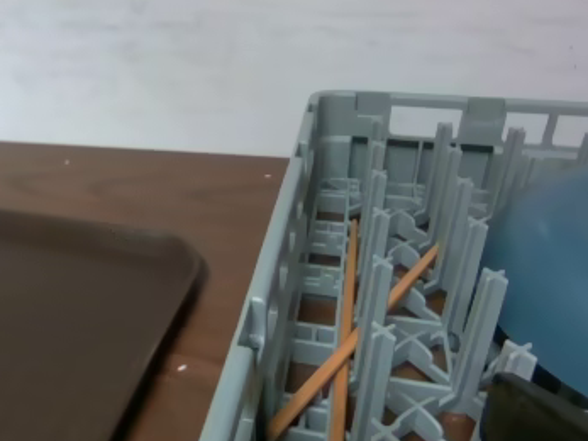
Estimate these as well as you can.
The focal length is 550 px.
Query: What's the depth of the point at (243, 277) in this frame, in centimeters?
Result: around 42.4 cm
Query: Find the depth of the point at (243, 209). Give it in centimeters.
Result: around 51.6 cm
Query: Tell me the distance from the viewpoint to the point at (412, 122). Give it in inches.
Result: around 20.8 in
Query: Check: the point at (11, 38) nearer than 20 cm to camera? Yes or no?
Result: no
